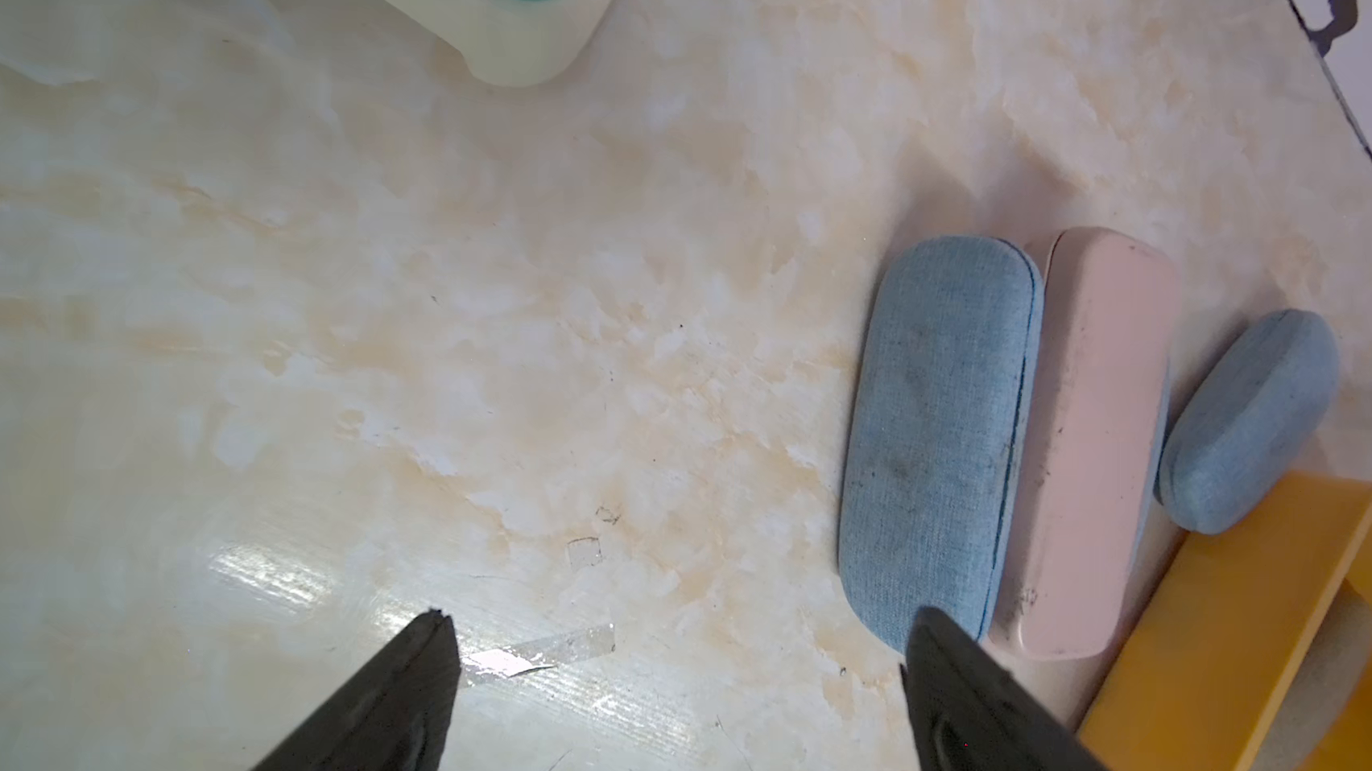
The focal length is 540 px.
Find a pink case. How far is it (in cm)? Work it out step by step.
Position in the image: (1114, 297)
Endpoints: (1057, 658), (1120, 234)
Size in the image = sqrt((1120 - 1057)^2 + (658 - 234)^2) = 429 px
Physical size ≈ 15.6 cm
Distance from the camera = focal length * physical size / size in the image = 540 * 15.6 / 429 = 19.6 cm
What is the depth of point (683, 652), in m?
0.220
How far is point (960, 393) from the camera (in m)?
0.197
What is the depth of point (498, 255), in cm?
18.3
